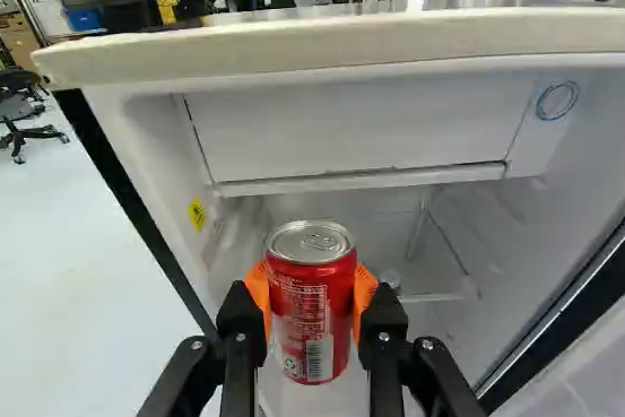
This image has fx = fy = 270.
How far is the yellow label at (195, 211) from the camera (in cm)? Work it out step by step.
Physical span ≈ 3.2 cm
Edges: (193, 199), (200, 230)
Apparent span = √((200 - 193)² + (230 - 199)²) = 32 px
Depth = focal length × physical span / apparent span = 270 × 3.2 / 32 = 27.0 cm
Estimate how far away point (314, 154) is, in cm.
25.4
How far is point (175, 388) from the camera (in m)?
0.102
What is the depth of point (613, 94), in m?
0.218
